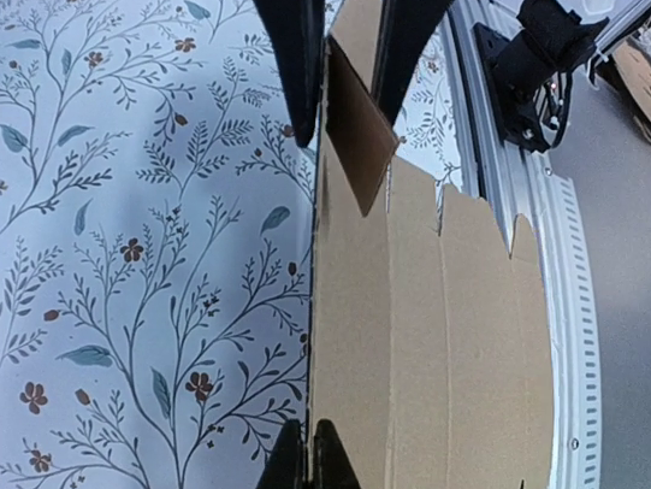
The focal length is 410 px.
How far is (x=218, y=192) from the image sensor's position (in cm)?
25.9

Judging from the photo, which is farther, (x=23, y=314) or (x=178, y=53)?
(x=178, y=53)

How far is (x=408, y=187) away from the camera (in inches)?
12.59

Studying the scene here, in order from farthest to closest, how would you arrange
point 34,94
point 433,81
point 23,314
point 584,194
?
1. point 584,194
2. point 433,81
3. point 34,94
4. point 23,314

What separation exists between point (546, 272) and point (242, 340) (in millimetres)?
279

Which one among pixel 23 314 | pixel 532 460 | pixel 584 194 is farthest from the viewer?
pixel 584 194

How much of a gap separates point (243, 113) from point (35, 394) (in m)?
0.234

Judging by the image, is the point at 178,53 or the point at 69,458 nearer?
the point at 69,458

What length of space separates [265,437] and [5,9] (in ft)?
1.325

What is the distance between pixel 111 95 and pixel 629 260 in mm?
572

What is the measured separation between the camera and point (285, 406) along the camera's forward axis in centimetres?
22.6

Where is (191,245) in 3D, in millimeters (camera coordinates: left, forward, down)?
(81, 240, 1)

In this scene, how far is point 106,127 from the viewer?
24.5cm

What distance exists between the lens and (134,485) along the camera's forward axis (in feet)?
0.586

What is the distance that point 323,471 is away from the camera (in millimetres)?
71

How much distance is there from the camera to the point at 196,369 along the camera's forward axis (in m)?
0.216

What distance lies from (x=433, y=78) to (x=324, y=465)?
1.303 feet

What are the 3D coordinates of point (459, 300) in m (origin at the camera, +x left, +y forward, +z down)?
(-0.099, 0.292, 0.042)

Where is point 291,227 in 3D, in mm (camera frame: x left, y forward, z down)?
(22, 270, -11)

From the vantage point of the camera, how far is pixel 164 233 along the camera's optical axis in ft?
0.775

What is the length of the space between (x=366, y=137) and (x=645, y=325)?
0.487 metres

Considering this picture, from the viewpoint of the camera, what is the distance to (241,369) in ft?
0.738

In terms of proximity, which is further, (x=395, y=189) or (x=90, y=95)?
(x=395, y=189)
